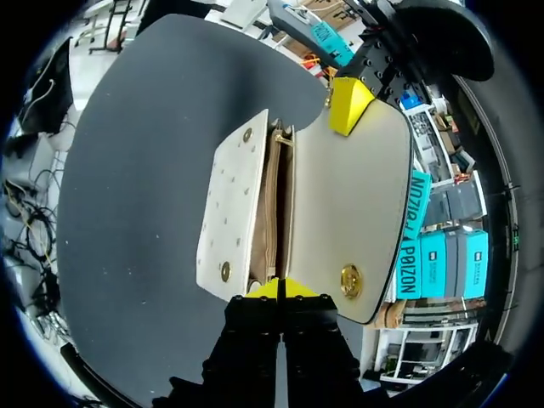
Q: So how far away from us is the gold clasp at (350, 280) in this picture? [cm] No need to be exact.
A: 9 cm
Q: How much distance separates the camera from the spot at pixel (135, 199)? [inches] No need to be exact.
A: 7 in
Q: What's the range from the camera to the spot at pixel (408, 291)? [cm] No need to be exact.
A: 74 cm
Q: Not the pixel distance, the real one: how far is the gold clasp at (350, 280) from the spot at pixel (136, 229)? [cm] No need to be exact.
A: 23 cm
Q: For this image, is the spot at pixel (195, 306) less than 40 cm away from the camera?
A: yes
